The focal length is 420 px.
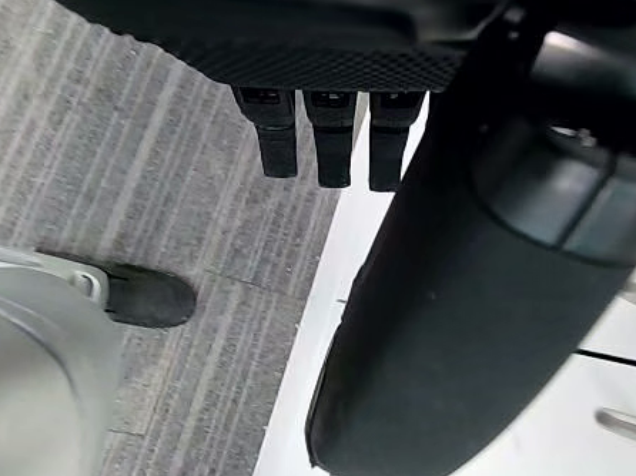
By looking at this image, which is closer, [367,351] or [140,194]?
[367,351]

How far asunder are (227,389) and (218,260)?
0.18 meters

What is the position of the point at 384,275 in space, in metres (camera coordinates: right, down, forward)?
(0.010, 0.006, 0.064)

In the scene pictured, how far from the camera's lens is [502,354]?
0.06m

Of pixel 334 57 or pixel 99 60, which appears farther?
pixel 99 60

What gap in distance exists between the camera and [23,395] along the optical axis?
0.17 meters

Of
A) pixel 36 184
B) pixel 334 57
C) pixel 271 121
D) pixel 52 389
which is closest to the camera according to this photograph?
pixel 334 57

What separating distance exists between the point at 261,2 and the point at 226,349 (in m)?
0.61

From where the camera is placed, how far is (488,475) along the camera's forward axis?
0.27 meters

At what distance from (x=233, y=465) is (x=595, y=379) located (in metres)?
0.53

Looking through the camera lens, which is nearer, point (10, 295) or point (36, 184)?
point (10, 295)

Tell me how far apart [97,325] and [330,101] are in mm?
170

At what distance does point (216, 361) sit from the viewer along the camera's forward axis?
614 mm

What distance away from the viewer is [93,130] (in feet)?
1.90

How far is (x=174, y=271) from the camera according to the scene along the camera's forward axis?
1.974ft

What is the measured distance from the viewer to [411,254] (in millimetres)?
59

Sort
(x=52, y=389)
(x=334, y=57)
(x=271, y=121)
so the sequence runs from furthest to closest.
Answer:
1. (x=52, y=389)
2. (x=271, y=121)
3. (x=334, y=57)

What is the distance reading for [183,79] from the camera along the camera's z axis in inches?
24.18

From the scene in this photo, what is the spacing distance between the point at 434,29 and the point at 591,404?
246 millimetres

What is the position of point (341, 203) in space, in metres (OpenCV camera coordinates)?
(0.039, -0.058, 0.682)

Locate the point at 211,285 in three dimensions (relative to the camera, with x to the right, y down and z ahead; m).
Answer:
(-0.147, 0.065, 0.616)

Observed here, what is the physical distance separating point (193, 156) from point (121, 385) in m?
0.31

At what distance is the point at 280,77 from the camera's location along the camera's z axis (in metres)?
0.09
